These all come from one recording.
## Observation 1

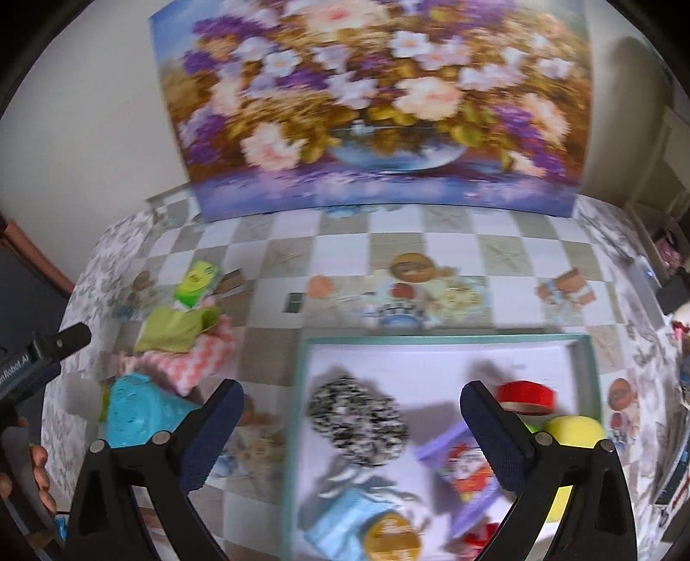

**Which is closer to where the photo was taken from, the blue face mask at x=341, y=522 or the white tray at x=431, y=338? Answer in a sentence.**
The blue face mask is closest.

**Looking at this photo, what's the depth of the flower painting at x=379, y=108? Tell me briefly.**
Roughly 24.2 cm from the viewpoint.

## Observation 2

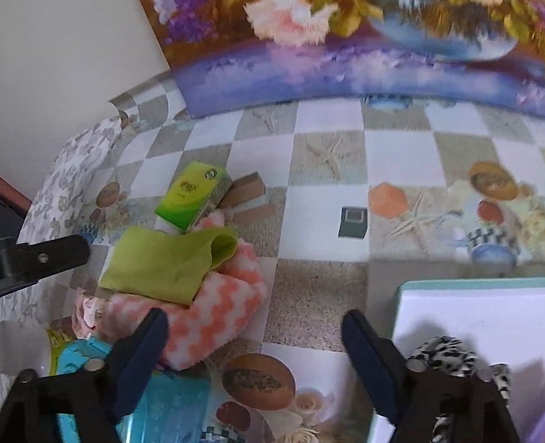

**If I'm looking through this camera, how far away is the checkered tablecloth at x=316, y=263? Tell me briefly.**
About 18.2 cm.

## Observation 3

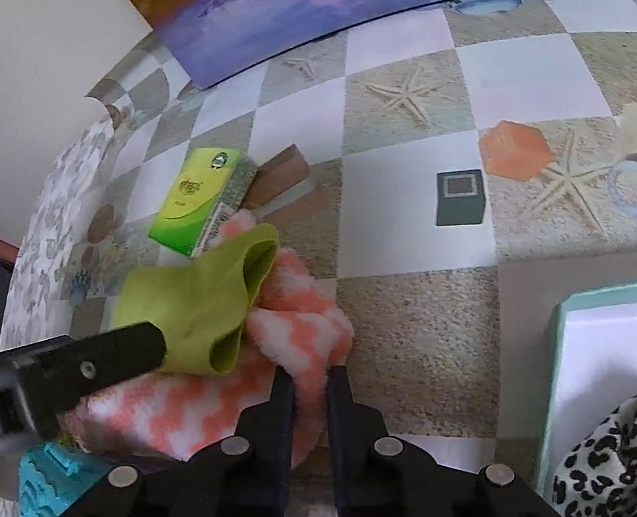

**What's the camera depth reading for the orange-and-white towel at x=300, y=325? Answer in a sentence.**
That's 12.2 cm.

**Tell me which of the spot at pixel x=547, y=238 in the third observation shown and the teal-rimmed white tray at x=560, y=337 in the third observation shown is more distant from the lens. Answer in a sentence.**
I think the spot at pixel x=547, y=238 in the third observation shown.

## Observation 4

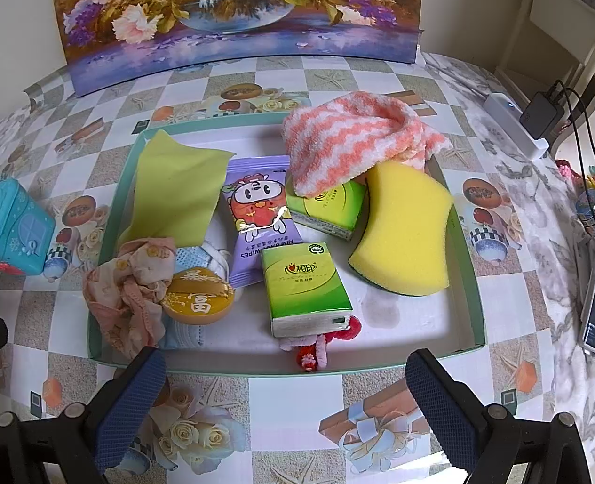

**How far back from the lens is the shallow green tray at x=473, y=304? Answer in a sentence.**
That's 18.8 cm.

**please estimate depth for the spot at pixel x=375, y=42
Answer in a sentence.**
It's roughly 36.3 cm from the lens.

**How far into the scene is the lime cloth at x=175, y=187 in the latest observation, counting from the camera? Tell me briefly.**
Close to 18.6 cm.

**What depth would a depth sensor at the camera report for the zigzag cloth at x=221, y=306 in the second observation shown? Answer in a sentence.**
The camera is 14.1 cm from the zigzag cloth at x=221, y=306 in the second observation shown.

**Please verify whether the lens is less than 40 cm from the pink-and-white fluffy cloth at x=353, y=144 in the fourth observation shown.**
Yes

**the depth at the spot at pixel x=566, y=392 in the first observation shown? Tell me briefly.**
19.2 cm, roughly.

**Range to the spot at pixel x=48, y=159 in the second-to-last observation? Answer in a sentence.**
Its depth is about 56.2 cm.

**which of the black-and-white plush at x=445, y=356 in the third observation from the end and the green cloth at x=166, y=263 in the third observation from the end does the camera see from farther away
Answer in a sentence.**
The green cloth sits farther back.

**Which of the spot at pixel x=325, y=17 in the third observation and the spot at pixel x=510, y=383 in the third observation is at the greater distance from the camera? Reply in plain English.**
The spot at pixel x=325, y=17 in the third observation, by depth.

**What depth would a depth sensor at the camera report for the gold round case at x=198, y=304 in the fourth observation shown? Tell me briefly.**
Roughly 17.1 cm.

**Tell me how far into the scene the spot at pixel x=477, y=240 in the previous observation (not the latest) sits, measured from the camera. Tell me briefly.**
Around 12.8 cm.

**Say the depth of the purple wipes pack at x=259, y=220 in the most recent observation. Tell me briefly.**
Close to 19.6 cm.

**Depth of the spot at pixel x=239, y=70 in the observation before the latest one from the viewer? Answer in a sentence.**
The spot at pixel x=239, y=70 in the observation before the latest one sits about 25.7 cm away.

